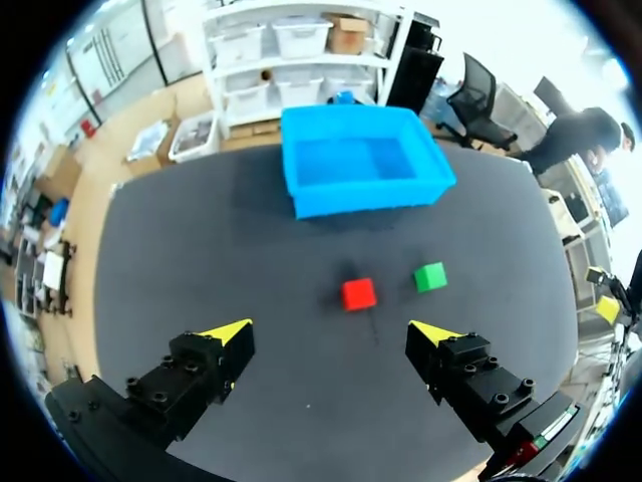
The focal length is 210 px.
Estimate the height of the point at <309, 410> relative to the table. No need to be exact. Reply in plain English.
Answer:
Relative to the table, the height of the point at <309, 410> is 0 millimeters.
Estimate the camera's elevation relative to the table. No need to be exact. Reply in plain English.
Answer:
The lens's height over the table is 257 millimeters.
